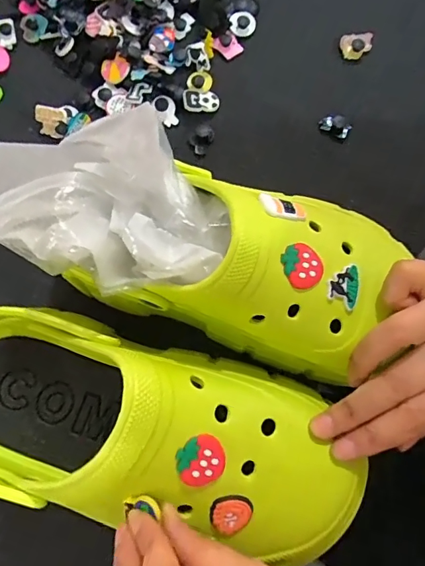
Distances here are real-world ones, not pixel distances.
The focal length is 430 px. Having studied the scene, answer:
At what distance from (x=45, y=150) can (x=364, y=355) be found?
20.6cm

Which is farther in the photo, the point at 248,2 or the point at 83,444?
the point at 248,2

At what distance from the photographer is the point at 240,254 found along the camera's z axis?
22.1 cm

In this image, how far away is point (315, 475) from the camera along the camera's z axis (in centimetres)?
23.7

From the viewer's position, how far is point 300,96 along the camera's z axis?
14.90 inches

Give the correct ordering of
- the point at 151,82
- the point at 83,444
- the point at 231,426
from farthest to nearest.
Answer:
the point at 151,82 → the point at 83,444 → the point at 231,426

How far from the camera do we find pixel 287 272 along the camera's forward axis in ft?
0.769

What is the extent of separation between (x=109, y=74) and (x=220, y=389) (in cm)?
29.6

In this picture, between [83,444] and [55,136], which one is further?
[55,136]

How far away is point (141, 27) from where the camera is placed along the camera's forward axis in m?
0.383

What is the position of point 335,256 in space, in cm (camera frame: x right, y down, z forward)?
(7.2, -1.6, 24.9)

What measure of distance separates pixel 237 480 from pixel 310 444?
43mm

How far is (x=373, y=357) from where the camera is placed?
0.226 meters

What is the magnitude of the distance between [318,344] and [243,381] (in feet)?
0.157

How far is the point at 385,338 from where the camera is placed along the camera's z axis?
220 millimetres

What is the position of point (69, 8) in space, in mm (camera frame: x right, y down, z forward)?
(-128, -246, 379)

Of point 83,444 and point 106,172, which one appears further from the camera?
point 83,444

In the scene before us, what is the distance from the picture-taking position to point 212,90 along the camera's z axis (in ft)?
1.220

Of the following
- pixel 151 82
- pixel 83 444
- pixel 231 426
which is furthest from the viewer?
pixel 151 82

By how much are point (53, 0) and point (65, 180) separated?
10.22 inches

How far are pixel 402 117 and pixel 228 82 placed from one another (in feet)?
0.529

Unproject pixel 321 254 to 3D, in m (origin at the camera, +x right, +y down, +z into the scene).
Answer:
(0.063, -0.016, 0.245)

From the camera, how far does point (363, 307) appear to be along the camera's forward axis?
242mm
